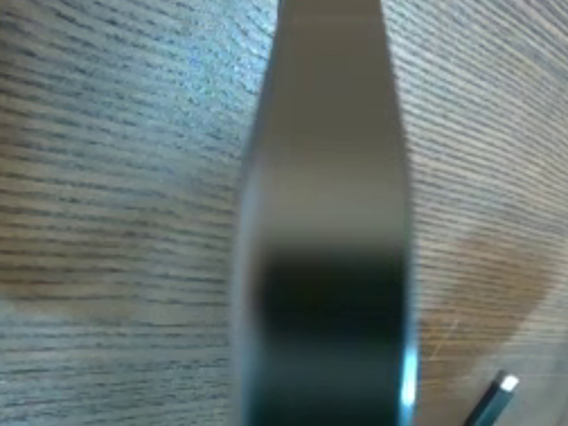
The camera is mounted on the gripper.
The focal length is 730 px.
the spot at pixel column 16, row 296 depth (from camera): 133 mm
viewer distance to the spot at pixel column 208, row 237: 157 mm
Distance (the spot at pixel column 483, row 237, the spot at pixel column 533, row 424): 203 mm
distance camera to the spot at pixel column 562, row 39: 210 mm
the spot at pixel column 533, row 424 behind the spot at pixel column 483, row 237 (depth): 156 mm
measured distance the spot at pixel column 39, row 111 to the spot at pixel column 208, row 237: 50 mm
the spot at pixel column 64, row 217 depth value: 131 mm
